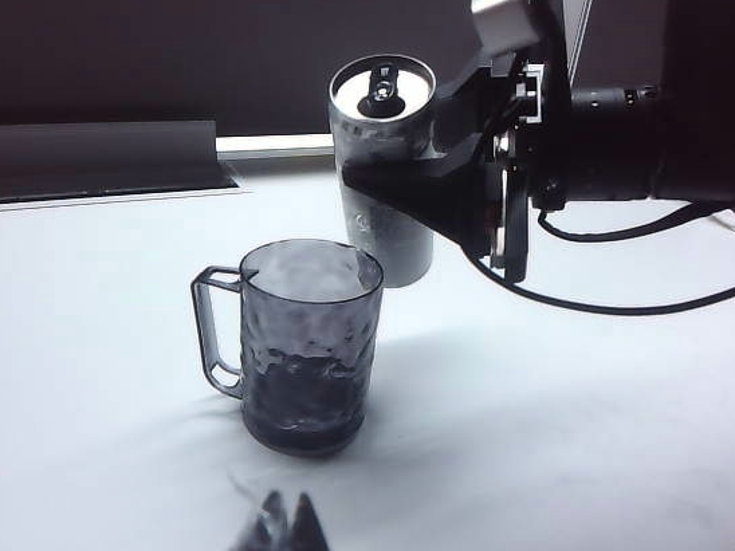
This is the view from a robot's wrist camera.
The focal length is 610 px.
Operator: Is the cup inside 10 cm of the manipulator's finger tips?
Robot: No.
